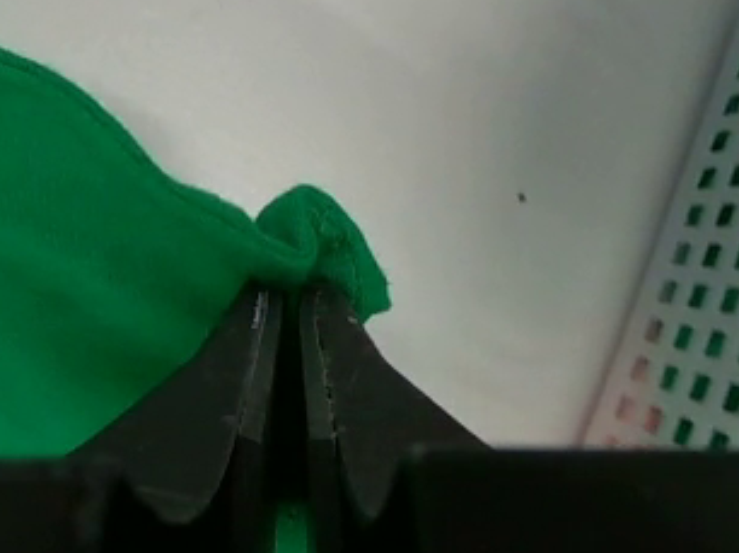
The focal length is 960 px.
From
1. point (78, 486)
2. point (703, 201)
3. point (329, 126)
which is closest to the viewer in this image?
point (78, 486)

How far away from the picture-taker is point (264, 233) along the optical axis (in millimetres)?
147

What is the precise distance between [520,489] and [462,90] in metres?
0.214

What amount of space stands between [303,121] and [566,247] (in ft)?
0.271

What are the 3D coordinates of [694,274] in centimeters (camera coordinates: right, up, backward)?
(7.9, 0.1, -24.0)

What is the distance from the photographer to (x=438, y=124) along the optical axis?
0.238 m

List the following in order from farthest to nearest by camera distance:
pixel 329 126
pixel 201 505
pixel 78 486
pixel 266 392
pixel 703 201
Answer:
1. pixel 703 201
2. pixel 329 126
3. pixel 266 392
4. pixel 201 505
5. pixel 78 486

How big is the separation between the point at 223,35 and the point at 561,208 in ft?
0.338

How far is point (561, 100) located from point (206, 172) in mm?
99

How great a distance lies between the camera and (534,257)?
257 mm

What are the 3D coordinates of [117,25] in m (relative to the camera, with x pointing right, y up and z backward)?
(-0.055, 0.055, -0.200)

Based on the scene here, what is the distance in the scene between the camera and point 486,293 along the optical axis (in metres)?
0.252

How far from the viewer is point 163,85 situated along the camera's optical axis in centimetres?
20.7

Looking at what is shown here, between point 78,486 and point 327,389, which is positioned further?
point 327,389

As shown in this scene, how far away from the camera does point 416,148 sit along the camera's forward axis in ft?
0.777

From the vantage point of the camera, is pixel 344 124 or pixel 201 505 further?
pixel 344 124

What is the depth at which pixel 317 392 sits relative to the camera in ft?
0.321

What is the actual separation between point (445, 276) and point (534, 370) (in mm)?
38

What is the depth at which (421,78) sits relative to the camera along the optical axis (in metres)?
0.235

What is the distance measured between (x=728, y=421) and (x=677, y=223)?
2.62 inches

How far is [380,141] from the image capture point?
23.2 cm

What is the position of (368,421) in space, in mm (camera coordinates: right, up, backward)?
(0, -13, -90)
